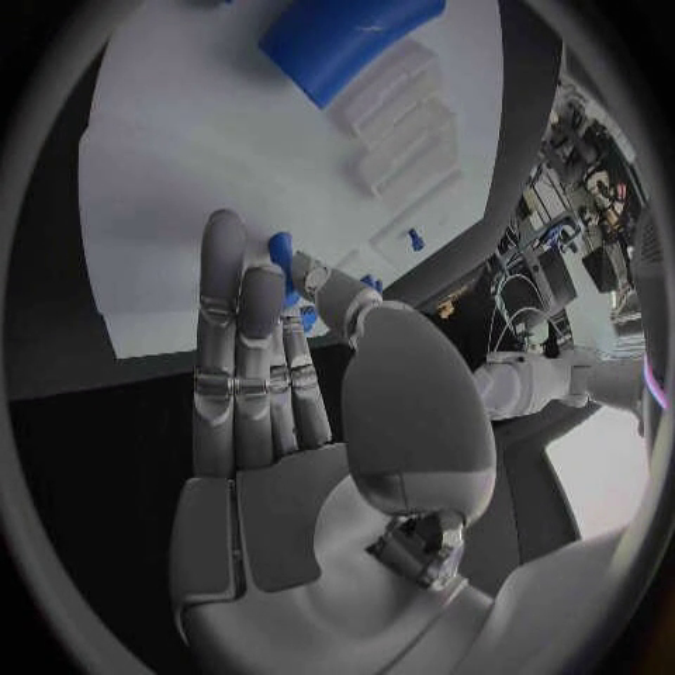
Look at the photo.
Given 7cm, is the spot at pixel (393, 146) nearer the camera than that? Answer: no
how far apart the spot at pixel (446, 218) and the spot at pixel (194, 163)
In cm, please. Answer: 25.7cm
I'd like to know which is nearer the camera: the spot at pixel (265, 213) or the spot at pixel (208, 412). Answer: the spot at pixel (208, 412)
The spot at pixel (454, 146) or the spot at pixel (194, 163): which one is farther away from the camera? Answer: the spot at pixel (454, 146)
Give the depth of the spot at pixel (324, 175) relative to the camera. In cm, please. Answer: 10.7cm
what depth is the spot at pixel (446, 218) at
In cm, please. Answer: 19.8cm
